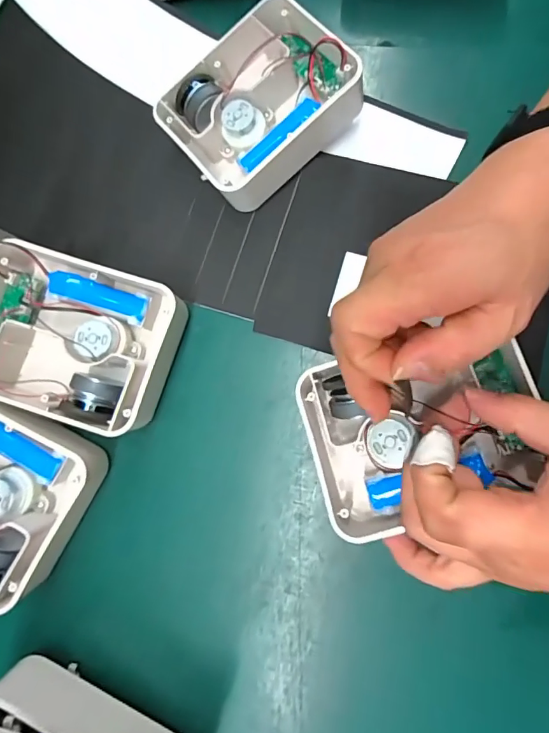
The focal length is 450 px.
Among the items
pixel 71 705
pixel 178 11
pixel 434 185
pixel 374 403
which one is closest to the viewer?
pixel 374 403

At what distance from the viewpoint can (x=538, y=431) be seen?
208mm

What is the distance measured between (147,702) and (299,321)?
0.26m

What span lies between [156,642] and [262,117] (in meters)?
0.37

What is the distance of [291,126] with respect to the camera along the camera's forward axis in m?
0.29

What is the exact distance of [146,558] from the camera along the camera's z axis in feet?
1.09

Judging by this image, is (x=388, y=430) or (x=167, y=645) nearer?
(x=388, y=430)

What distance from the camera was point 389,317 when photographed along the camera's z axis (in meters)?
0.18

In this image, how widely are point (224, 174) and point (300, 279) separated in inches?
4.02

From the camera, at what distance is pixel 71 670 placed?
30.5 centimetres

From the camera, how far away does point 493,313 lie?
18.7 centimetres

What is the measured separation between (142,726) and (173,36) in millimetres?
491

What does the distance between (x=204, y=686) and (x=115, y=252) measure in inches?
12.00

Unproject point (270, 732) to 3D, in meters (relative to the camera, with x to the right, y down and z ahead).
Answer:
(0.000, 0.226, 0.315)

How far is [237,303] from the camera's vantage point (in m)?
0.32

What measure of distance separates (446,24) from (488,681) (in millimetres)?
479

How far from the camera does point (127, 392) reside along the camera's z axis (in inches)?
11.50

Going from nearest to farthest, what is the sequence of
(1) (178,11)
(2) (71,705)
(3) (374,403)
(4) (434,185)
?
(3) (374,403), (2) (71,705), (4) (434,185), (1) (178,11)

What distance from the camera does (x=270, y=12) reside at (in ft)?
0.95

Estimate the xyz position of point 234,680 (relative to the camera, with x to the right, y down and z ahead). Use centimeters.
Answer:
(-2.4, 20.3, 32.8)

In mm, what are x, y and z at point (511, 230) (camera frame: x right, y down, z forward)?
(100, -59, 176)

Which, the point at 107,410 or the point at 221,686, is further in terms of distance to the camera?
the point at 221,686
